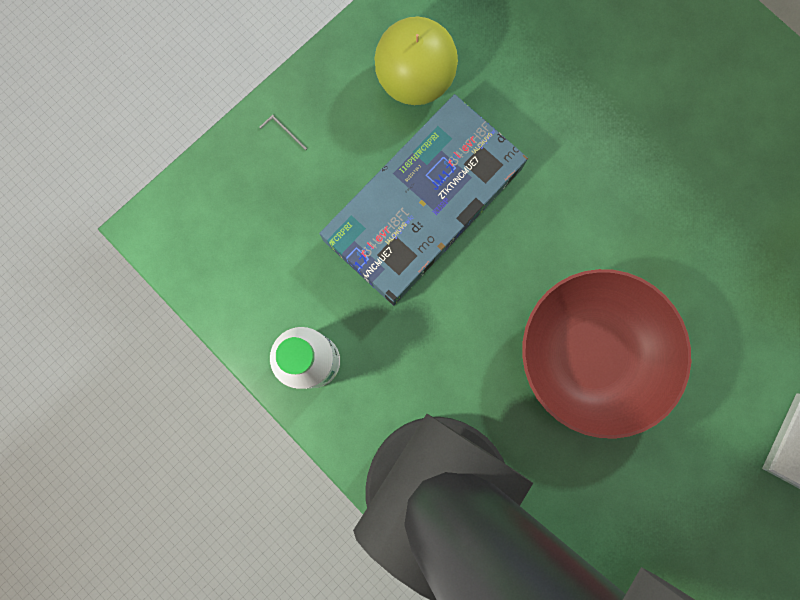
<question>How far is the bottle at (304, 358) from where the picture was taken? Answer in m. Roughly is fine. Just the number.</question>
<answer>0.51</answer>
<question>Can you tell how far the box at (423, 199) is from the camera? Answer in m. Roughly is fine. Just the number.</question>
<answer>0.61</answer>
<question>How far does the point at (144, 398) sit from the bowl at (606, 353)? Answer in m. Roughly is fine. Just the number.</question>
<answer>1.09</answer>
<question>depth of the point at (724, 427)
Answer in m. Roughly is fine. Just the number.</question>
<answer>0.61</answer>
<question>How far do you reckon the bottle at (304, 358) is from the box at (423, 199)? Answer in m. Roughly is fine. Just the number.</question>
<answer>0.20</answer>
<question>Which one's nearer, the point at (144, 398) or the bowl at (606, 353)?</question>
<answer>bowl at (606, 353)</answer>
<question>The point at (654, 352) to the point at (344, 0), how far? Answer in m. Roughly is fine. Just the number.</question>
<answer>1.24</answer>
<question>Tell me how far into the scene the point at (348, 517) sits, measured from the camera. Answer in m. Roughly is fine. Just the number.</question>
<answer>1.35</answer>
